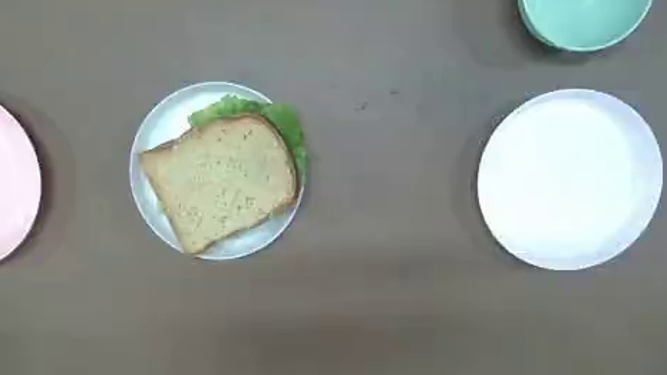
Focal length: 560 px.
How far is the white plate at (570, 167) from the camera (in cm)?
56.3
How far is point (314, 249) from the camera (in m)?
0.605
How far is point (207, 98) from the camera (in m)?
0.586
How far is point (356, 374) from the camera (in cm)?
62.0
